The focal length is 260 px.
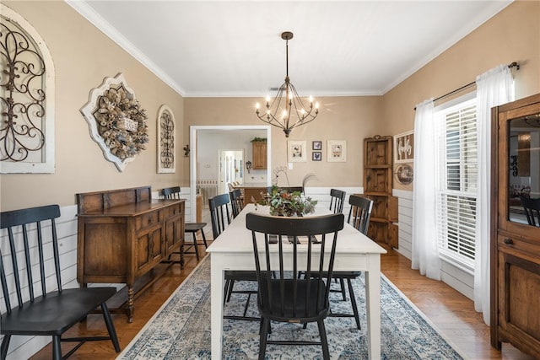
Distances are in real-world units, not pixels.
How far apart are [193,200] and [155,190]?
3.76 ft

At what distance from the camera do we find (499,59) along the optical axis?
2248 mm

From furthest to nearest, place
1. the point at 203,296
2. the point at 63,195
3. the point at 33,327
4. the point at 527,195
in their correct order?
the point at 203,296 > the point at 63,195 > the point at 527,195 > the point at 33,327

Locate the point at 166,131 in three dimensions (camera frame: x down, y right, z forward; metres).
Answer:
(-0.74, -1.59, 4.05)

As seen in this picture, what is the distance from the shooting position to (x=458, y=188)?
2.90 metres

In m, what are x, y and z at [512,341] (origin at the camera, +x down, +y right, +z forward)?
(1.05, 1.57, 1.70)

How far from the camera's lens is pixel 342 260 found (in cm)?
162

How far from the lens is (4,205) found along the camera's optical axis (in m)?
1.66

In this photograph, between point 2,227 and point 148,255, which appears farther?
point 148,255

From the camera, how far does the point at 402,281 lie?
3.04 meters

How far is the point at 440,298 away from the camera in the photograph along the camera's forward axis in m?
2.62

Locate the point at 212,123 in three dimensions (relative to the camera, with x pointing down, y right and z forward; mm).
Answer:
(-1043, -1067, 4848)

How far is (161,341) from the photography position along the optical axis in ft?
6.41

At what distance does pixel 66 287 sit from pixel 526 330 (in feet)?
10.7

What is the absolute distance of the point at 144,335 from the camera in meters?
2.03

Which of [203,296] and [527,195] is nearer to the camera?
[527,195]

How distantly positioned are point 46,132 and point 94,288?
1.20 metres

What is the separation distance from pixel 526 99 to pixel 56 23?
11.0 feet

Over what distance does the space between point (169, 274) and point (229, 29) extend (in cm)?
290

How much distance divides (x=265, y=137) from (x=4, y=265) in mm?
7649

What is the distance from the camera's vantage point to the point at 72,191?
2215mm

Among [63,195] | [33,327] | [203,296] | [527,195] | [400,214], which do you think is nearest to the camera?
[33,327]

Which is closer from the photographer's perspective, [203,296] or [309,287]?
[309,287]
